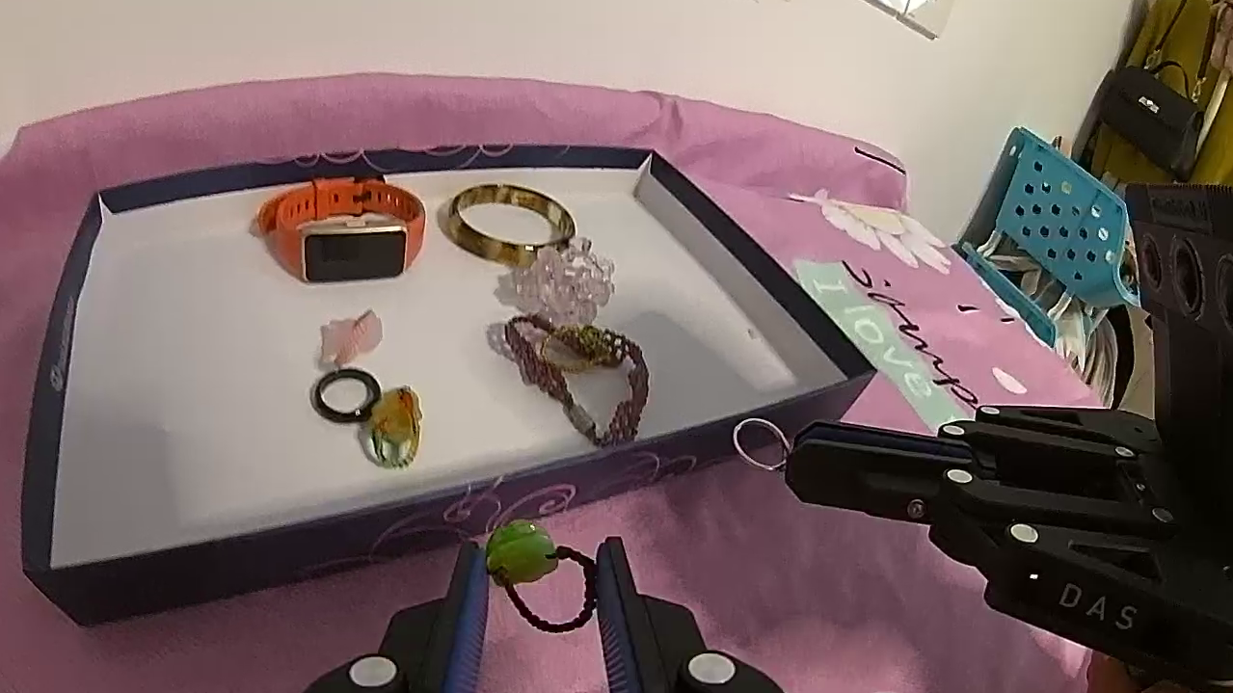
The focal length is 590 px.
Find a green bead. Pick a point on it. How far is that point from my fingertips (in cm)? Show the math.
Where the fingertips would meet: at (536, 562), depth ≈ 13.1 cm
Green bead: at (519, 553), depth ≈ 12.3 cm
Forward = object depth - fingertip depth = 12.3 - 13.1 = -0.8 cm
Right of the fingertips ≈ -0.4 cm
Down from the fingertips ≈ -0.4 cm
Total distance = √(forward² + right² + down²) = √((-0.8)² + (-0.4)² + (-0.4)²) = 1.0 cm
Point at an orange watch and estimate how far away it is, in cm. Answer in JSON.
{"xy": [320, 231], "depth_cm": 21.0}
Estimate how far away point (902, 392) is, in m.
0.273
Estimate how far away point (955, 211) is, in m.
0.684
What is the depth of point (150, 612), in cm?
12.6
